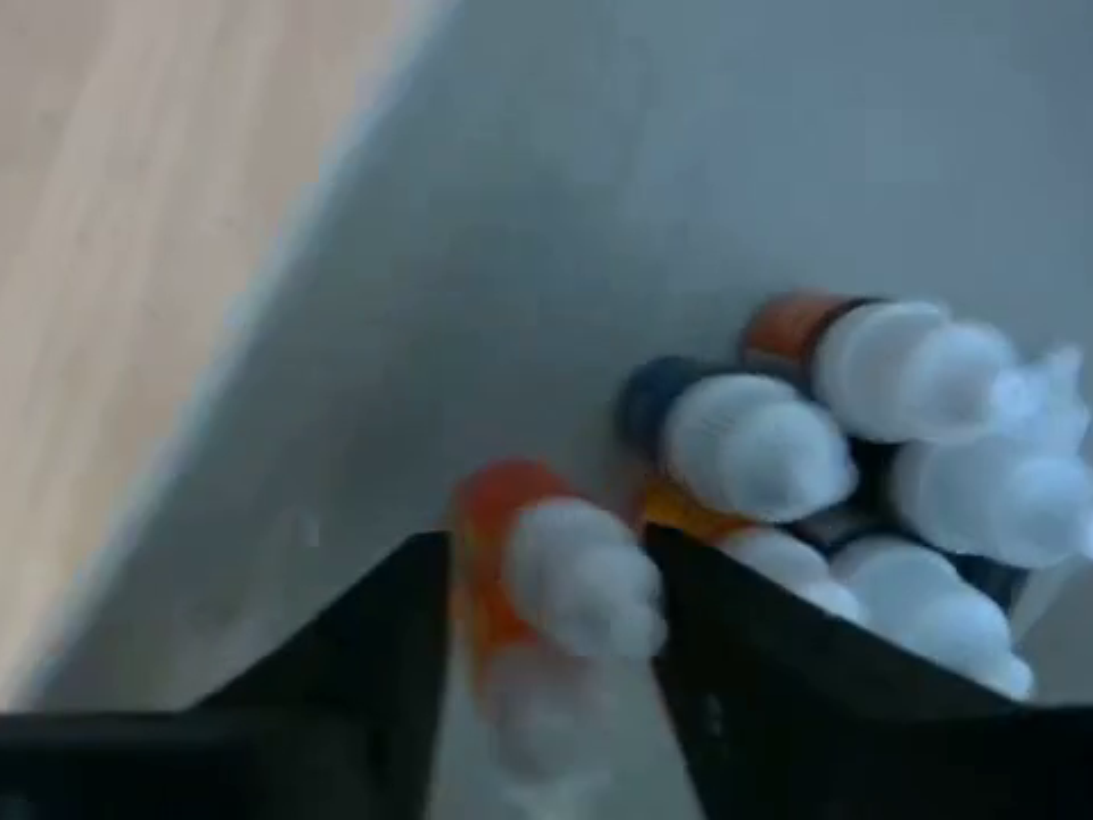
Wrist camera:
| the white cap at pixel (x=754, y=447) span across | 2.5 cm. |
